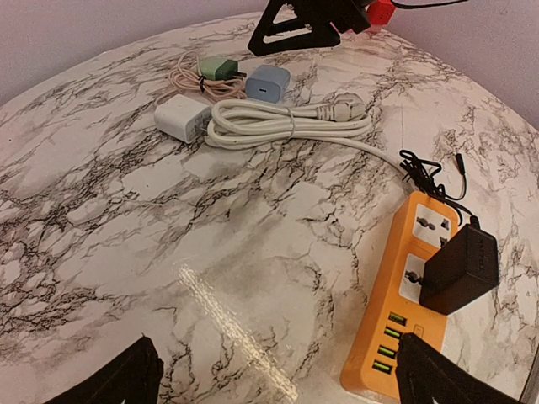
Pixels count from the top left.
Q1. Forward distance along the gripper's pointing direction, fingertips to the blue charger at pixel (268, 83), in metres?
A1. 0.264

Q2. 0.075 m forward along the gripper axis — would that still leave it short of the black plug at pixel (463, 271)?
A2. No

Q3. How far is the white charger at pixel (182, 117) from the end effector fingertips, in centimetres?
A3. 22.2

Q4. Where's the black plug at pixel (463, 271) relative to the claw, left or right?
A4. right

